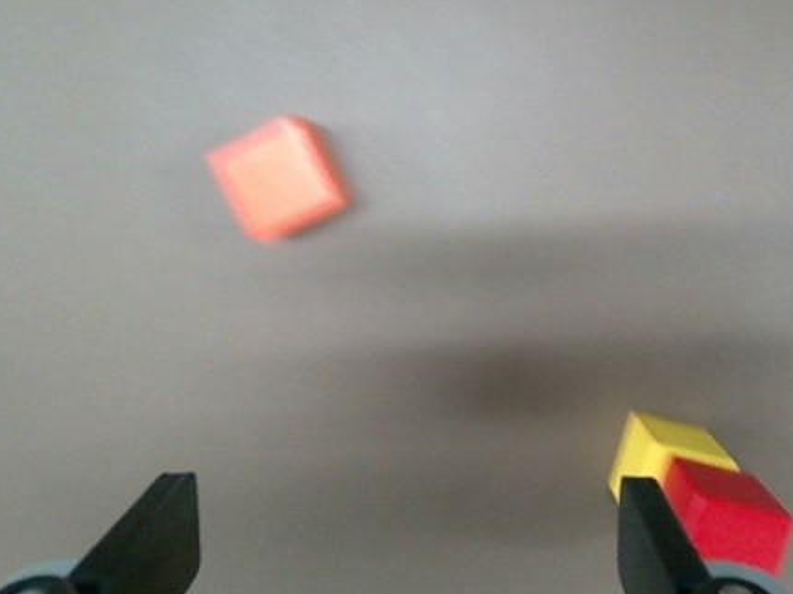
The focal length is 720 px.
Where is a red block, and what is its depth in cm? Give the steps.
Position in the image: (734, 522)
Opposite edges: (716, 560), (737, 472)
Size in the image = √((737 - 716)² + (560 - 472)²) = 90 px
True size ≈ 4.7 cm
Distance = focal length · true size / size in the image = 720 · 4.7 / 90 = 37.6 cm
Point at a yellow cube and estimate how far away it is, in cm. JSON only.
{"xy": [653, 443], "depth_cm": 40.1}
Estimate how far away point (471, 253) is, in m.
0.42
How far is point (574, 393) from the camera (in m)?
0.43
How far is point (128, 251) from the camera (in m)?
0.42
